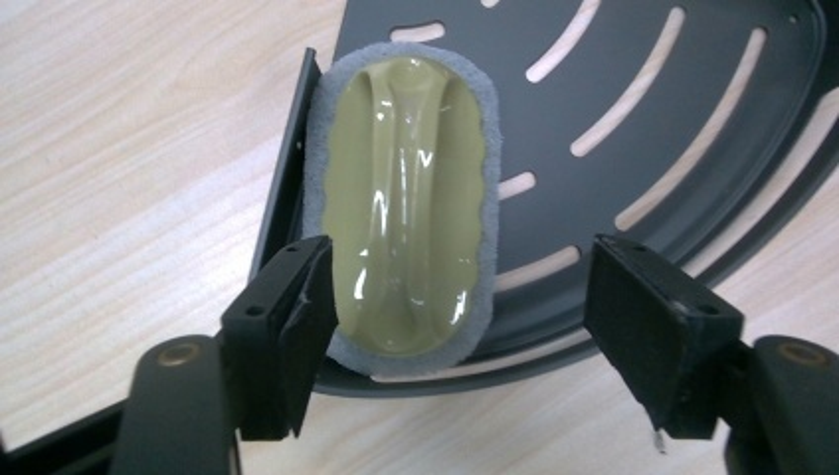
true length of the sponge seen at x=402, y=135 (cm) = 13.3
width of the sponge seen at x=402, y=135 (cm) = 7.9
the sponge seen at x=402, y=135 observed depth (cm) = 15.2
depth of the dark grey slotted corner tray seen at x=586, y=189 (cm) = 20.0
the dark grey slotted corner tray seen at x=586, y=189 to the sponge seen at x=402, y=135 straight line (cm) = 9.7
